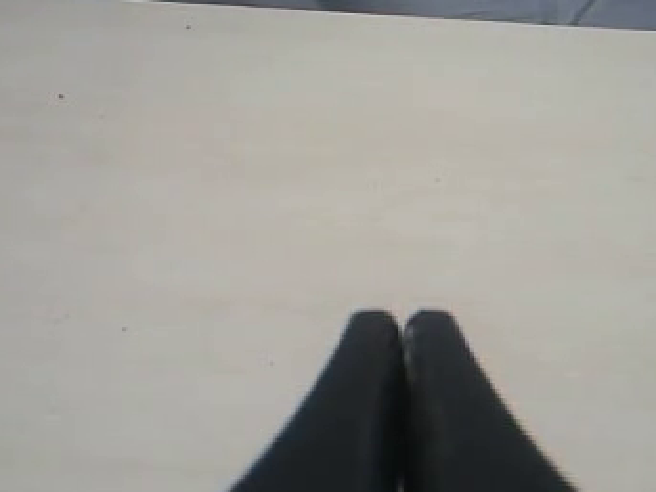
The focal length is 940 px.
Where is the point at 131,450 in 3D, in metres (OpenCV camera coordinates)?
(-0.070, 0.072, 0.357)

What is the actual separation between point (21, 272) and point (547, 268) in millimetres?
237

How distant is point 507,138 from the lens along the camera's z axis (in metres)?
0.52

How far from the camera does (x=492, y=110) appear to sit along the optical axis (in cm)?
55.0

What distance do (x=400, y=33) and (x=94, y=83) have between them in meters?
0.21

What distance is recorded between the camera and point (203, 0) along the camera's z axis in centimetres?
87.4

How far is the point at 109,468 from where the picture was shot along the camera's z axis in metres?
0.35

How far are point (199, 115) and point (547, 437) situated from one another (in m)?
0.29

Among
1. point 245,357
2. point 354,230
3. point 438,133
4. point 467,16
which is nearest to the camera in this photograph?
point 245,357

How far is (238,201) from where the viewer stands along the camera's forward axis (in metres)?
0.48

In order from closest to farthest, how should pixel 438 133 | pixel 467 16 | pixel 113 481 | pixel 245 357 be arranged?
pixel 113 481, pixel 245 357, pixel 438 133, pixel 467 16

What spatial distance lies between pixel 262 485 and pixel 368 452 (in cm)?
1.0

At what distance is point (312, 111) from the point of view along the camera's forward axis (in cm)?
55.3

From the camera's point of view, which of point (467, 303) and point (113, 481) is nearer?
point (113, 481)

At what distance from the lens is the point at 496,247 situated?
0.45 metres

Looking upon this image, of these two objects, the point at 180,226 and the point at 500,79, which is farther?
the point at 500,79

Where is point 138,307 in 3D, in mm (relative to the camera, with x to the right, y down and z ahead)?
(-81, 25, 418)

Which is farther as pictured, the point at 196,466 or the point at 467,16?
the point at 467,16

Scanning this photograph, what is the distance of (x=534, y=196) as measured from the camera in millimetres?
479

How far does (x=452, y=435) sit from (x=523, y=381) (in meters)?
0.30

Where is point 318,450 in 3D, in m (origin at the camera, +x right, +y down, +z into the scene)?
(-0.001, 0.018, 0.086)

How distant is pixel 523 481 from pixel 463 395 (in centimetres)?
1.6

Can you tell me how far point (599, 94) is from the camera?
563mm
